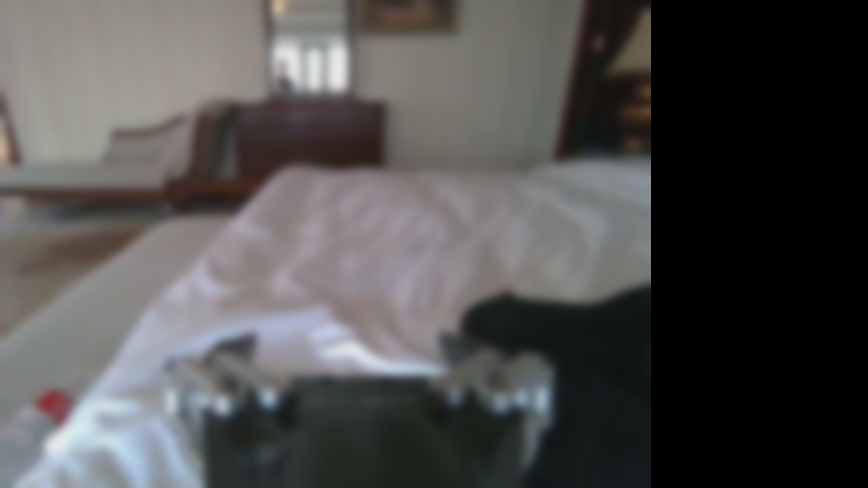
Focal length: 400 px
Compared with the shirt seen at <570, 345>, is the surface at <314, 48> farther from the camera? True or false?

True.

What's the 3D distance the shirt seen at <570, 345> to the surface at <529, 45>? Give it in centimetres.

358

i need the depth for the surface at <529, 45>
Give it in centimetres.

322

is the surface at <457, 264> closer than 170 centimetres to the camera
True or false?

True.

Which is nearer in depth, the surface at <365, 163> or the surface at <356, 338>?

surface at <356, 338>

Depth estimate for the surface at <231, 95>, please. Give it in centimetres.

340

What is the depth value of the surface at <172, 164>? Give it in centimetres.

297

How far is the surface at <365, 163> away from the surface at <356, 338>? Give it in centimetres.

279

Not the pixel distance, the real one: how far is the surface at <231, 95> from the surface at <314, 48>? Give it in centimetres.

80

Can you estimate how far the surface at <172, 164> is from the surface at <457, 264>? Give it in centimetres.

272

